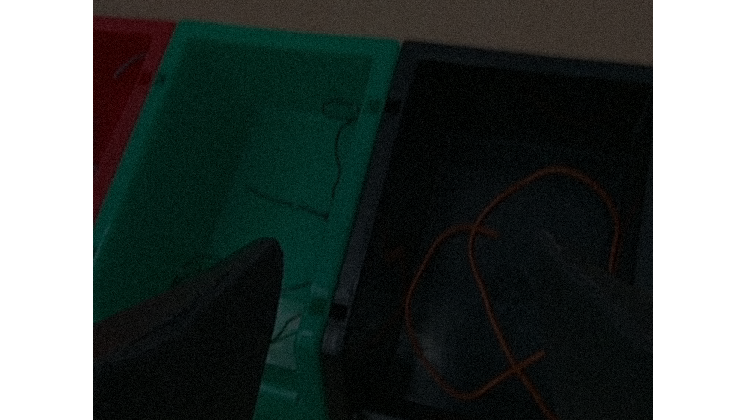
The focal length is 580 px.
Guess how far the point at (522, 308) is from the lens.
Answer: Approx. 28.7cm.
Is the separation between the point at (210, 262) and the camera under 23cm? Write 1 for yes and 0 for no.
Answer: 0
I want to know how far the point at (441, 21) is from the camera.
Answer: Approx. 35.2cm.
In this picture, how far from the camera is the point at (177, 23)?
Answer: Approx. 29.9cm.
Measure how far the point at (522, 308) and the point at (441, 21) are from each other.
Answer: Approx. 18.1cm.
